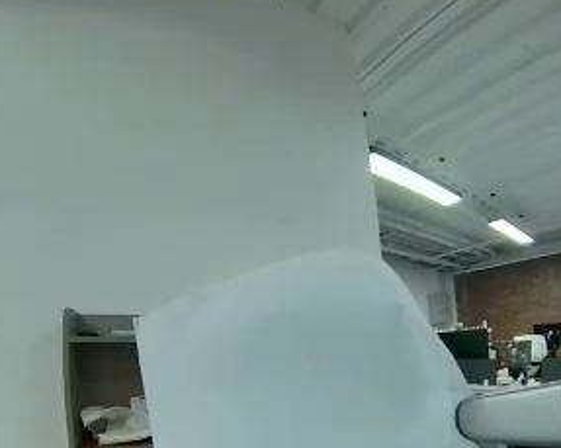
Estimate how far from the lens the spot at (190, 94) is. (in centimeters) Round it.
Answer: about 96 centimeters
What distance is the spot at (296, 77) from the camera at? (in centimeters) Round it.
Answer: about 124 centimeters
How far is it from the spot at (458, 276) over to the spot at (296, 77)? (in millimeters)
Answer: about 4928 millimeters
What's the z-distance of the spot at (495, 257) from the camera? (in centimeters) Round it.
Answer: about 424 centimeters
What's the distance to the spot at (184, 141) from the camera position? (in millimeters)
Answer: about 885 millimeters
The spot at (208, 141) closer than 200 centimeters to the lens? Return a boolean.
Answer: true
